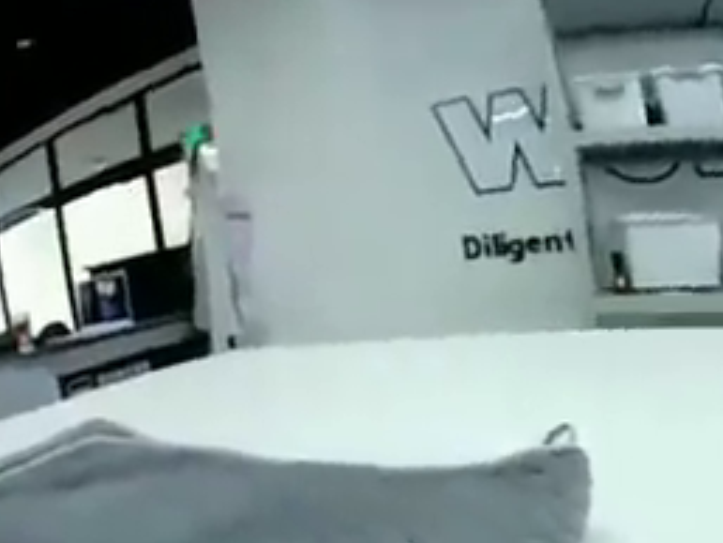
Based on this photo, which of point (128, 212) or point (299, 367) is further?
point (128, 212)

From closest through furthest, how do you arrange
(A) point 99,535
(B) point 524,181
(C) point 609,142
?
(A) point 99,535 → (C) point 609,142 → (B) point 524,181

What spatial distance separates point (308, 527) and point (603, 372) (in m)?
0.477

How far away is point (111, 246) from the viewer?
4.242 meters

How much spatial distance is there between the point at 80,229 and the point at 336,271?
8.375 ft

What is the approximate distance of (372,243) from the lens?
286.0 cm

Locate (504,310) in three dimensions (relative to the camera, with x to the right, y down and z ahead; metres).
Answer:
(0.656, 0.157, 2.673)

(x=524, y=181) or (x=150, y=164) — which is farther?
(x=150, y=164)

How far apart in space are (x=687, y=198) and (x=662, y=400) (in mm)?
2218

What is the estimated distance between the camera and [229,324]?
8.835 feet

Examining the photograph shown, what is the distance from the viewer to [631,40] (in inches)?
92.45

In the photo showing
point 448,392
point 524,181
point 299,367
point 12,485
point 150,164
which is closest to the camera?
point 12,485

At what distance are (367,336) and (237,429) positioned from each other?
93.26 inches

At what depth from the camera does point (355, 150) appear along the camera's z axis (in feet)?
9.326

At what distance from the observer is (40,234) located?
4.522 metres

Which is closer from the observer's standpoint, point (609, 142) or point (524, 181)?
point (609, 142)

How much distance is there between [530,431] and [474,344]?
1.606ft

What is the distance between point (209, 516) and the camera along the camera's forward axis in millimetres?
265

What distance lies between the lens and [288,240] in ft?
9.673

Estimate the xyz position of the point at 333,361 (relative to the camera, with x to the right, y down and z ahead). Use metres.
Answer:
(-0.042, 0.138, 0.905)

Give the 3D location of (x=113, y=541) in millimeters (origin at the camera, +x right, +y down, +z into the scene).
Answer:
(-114, 124, 239)

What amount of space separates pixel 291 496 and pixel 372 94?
272.6 centimetres

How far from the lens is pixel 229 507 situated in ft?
0.903
